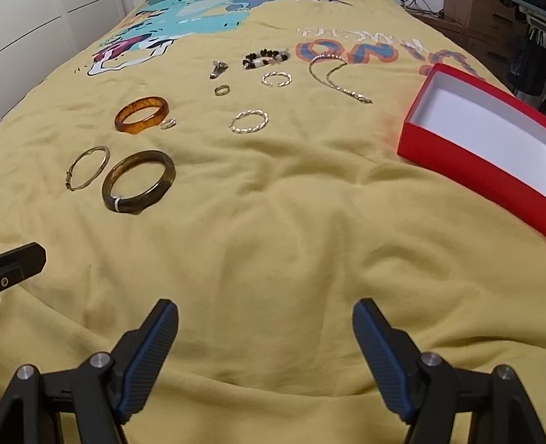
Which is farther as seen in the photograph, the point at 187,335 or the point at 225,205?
the point at 225,205

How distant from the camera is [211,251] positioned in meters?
0.188

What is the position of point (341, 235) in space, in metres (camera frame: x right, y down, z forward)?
(0.045, 0.009, 0.182)

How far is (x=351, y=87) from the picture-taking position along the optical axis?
12.94 inches

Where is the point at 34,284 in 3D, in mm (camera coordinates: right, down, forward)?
(-215, 56, 184)

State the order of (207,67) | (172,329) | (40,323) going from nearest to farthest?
1. (172,329)
2. (40,323)
3. (207,67)

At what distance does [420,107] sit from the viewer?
0.940ft

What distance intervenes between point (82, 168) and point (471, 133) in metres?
0.469

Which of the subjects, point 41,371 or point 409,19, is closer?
point 41,371

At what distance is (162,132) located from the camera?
29.4 centimetres

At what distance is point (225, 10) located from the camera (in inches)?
30.43

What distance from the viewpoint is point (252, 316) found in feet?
0.544

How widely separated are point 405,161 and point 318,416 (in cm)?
22.2

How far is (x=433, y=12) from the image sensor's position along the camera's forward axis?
3.987 ft

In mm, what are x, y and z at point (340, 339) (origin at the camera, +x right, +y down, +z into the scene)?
(41, 71, 158)

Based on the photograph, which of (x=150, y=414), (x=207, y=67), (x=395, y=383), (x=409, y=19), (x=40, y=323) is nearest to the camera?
(x=395, y=383)

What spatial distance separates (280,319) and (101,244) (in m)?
0.156

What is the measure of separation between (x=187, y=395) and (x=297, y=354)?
0.076 meters

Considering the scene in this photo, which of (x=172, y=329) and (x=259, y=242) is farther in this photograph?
(x=259, y=242)

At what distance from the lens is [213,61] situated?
41.4 cm

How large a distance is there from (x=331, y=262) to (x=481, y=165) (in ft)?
0.520

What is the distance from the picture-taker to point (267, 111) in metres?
0.295

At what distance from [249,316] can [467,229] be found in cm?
17.8
